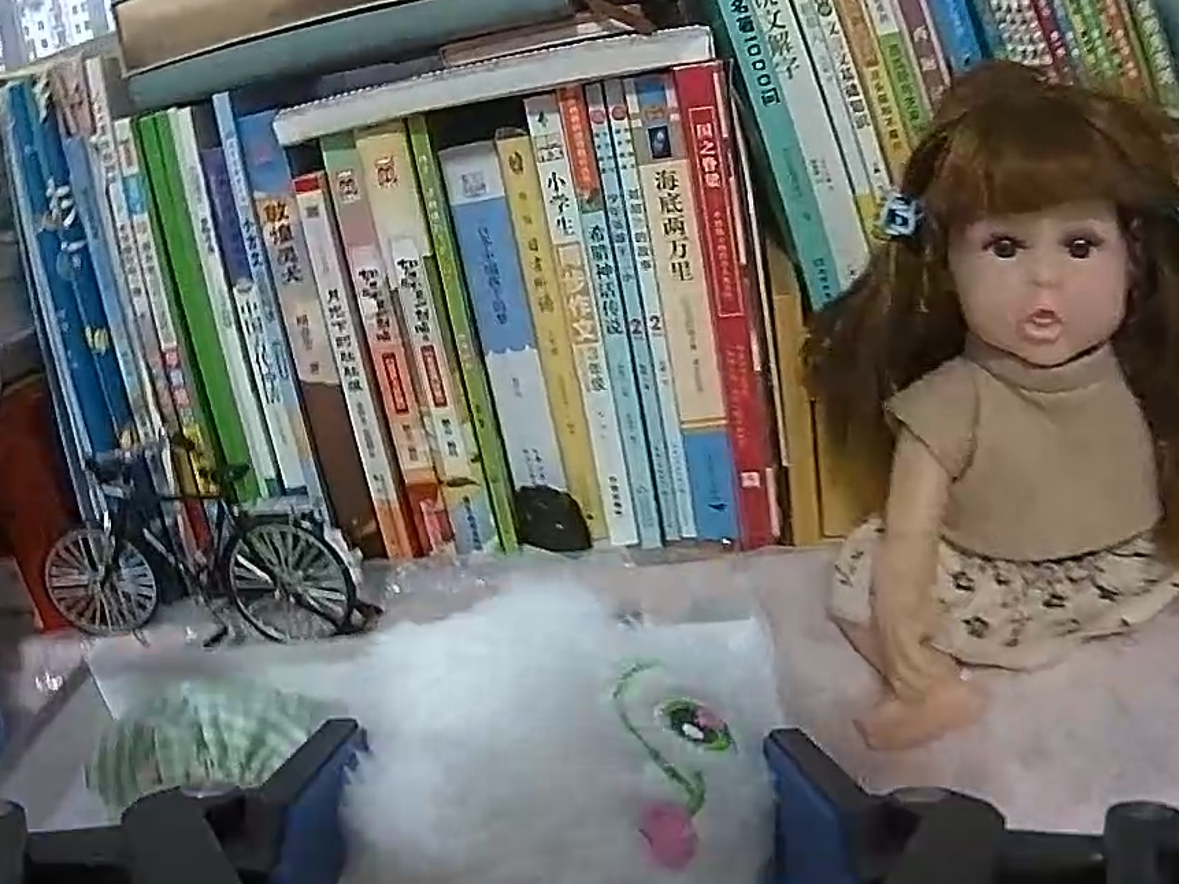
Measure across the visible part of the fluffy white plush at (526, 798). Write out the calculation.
Real size ≈ 5.2 cm
Endpoints: (348, 788), (770, 813)
Apparent size = √((770 - 348)² + (813 - 788)²) = 423 px
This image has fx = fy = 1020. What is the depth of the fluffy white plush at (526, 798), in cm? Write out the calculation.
Distance from the camera = focal length × real size / apparent size = 1020 × 5.2 / 423 = 12.5 cm
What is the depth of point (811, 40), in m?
0.439
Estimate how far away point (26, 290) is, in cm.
46.0
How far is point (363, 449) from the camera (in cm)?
51.0
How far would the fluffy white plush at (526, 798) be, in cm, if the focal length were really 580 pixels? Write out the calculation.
Distance from the camera = focal length × real size / apparent size = 580 × 5.2 / 423 = 7.1 cm
